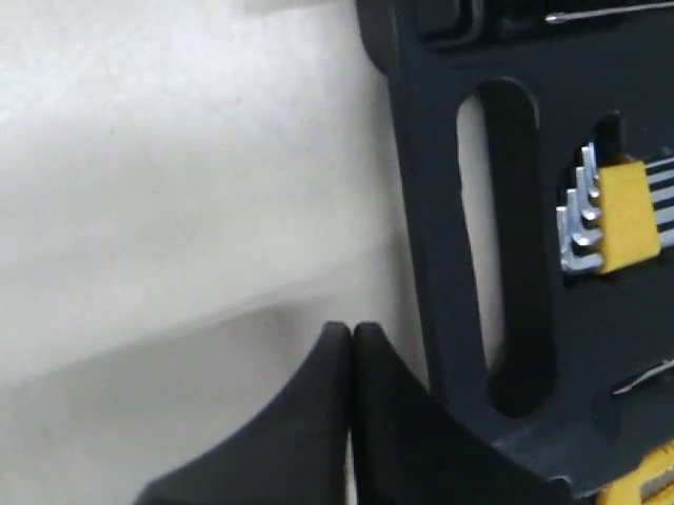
Question: checking depth order, the point at 115,144 or the point at 360,106 nearer the camera?
Answer: the point at 115,144

Question: Please report the distance between the lens and the point at 329,81.
Answer: 14.2cm

Question: Find out if the point at 158,48 is farther than 5cm from the camera
(Y/N)
Answer: Y

Question: Camera-to-point at 294,398 range?
Answer: 8.2cm

Question: distance camera the point at 141,51
Answer: 12.5cm

Question: distance camera the point at 55,261
Answer: 12.6cm

